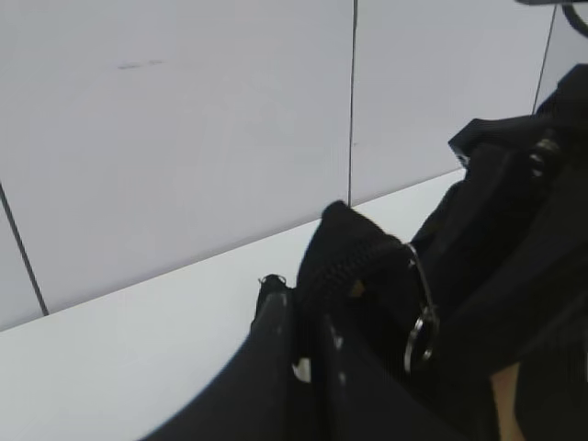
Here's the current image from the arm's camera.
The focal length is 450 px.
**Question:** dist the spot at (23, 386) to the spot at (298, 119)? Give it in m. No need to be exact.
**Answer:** 0.40

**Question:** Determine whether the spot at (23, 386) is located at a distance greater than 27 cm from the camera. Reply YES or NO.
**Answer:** YES

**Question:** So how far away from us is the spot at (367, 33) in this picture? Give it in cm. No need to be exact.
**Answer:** 57

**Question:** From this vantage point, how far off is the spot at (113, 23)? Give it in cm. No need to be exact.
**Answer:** 42

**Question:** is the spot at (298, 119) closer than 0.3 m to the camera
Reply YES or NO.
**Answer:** NO

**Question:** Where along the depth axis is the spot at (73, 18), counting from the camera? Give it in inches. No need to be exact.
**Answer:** 16

